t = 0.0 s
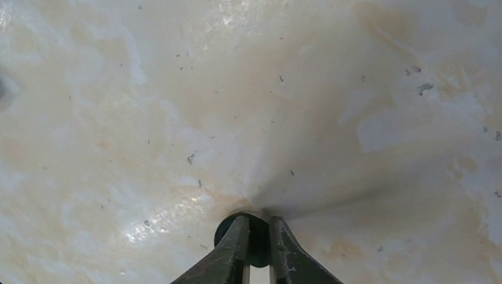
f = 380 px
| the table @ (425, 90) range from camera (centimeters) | 11.4 |
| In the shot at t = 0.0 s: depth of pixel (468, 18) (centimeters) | 10.3 |
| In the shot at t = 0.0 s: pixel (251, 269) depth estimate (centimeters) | 17.1 |
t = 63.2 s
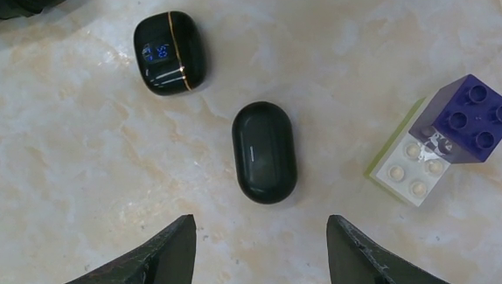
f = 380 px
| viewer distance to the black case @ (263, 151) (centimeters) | 24.0 |
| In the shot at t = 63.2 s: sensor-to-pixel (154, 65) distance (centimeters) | 25.2 |
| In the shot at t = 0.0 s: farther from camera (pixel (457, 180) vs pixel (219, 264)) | pixel (457, 180) |
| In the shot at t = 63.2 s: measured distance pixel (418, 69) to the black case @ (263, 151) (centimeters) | 12.3 |
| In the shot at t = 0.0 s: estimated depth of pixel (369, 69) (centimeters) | 11.6 |
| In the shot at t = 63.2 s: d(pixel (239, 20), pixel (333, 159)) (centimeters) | 11.7 |
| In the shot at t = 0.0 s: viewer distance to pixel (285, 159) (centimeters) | 14.0 |
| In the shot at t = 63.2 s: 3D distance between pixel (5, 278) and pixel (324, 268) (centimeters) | 23.0 |
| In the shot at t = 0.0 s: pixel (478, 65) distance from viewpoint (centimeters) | 10.7 |
